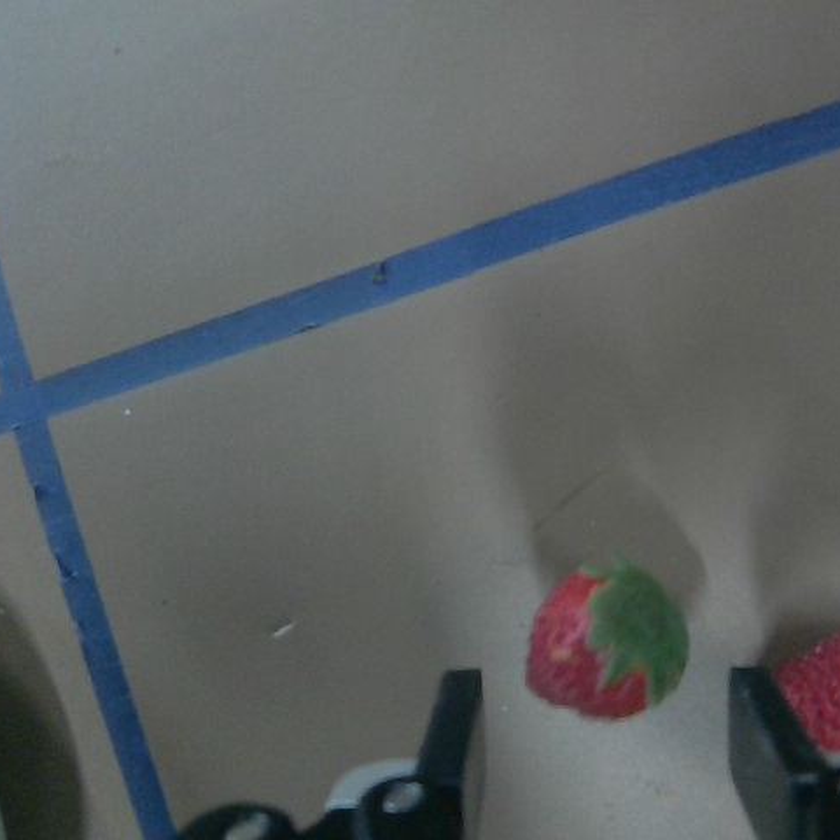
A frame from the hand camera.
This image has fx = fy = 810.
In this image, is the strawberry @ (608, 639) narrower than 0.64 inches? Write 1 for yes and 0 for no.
0
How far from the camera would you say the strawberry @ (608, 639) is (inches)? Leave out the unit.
6.5
